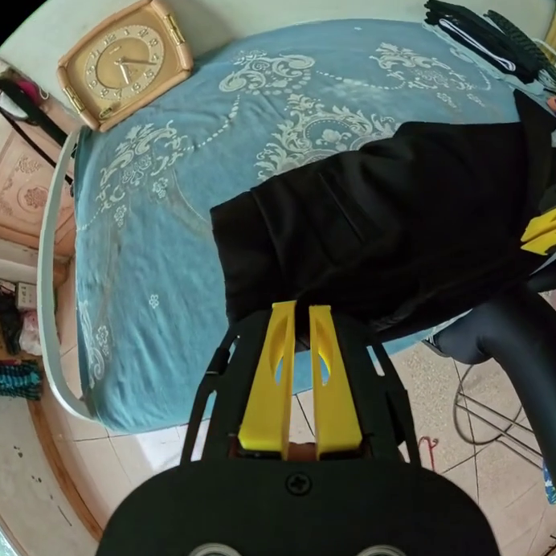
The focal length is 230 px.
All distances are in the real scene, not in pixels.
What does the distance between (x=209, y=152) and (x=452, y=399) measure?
135.8cm

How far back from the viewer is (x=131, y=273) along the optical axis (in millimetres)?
457

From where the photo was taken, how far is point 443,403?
0.778 metres

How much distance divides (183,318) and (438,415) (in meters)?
1.168

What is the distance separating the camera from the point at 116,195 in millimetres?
537

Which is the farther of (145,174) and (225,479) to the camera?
(145,174)

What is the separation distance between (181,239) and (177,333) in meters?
0.187

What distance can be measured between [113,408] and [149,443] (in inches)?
38.88

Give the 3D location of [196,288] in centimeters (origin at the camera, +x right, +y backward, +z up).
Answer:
(-15.3, -41.1, -1.5)

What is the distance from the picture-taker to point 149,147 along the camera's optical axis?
55.6 centimetres

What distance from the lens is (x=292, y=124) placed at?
46.3cm

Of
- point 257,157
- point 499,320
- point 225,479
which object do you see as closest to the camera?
point 225,479

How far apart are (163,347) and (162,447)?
43.19 inches

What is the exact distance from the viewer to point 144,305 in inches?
16.87

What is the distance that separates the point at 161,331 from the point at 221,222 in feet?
0.791

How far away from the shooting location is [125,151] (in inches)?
23.03

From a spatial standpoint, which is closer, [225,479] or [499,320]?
[225,479]

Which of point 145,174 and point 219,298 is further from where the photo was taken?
point 145,174

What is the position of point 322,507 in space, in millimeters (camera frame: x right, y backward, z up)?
(9, -34, -53)

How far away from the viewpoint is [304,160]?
1.416ft

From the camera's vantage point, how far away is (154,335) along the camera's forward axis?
406mm

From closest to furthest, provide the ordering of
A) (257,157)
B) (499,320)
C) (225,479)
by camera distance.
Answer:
(225,479) < (499,320) < (257,157)

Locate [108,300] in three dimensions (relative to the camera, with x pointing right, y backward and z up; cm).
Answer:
(-40.7, -45.7, -3.7)
